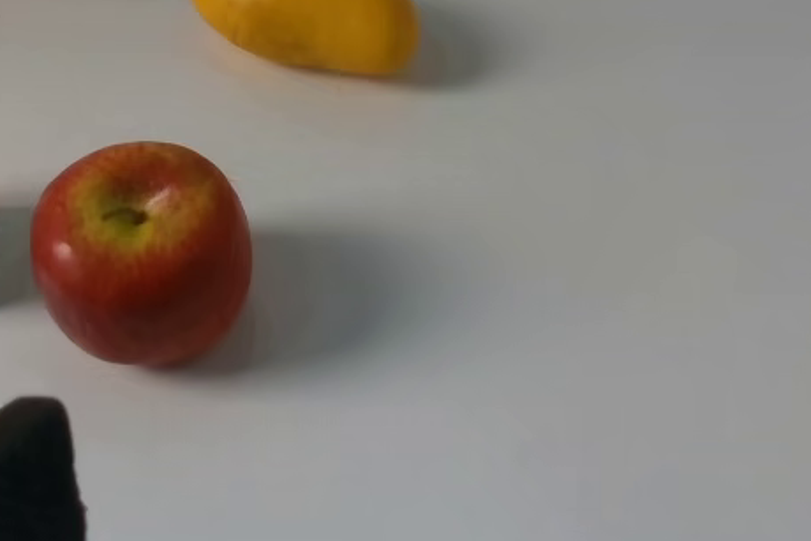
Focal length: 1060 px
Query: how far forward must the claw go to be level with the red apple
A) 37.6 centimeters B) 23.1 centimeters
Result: B
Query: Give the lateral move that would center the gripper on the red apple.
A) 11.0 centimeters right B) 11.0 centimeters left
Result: B
